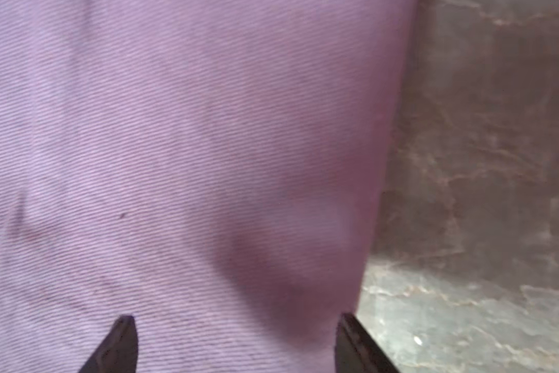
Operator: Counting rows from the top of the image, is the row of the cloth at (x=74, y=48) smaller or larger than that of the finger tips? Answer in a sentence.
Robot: The row number is smaller for the cloth at (x=74, y=48).
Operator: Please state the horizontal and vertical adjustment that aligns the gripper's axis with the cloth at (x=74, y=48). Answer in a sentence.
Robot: Shift 57 millimetres left and 61 millimetres up.
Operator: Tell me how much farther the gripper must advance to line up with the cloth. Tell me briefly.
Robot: 61 millimetres.
